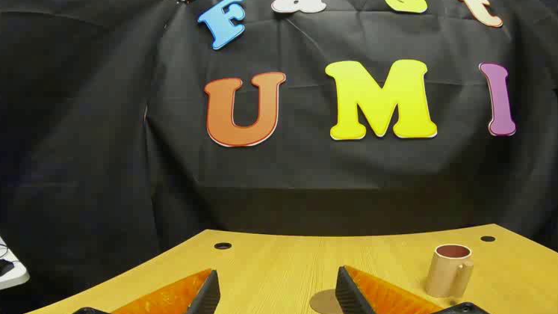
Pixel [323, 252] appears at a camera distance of 56.8 centimeters.
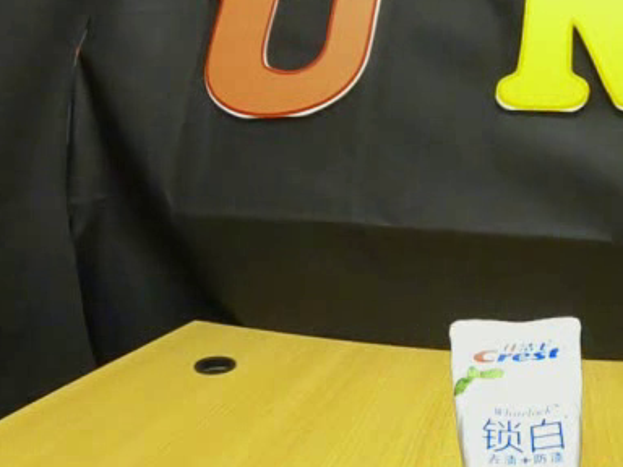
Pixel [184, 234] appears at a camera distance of 72.1 centimeters.
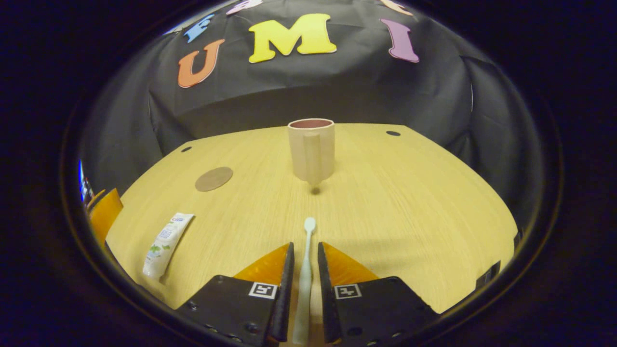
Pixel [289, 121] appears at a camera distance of 59.7 centimeters.
